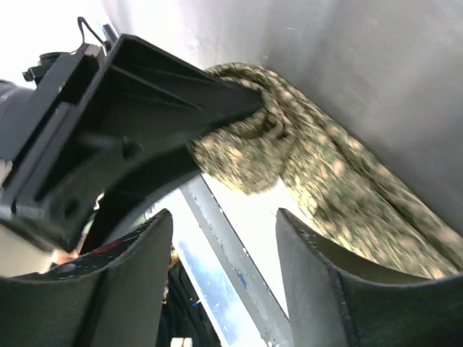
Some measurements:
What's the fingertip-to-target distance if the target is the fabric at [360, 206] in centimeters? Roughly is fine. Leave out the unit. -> 7
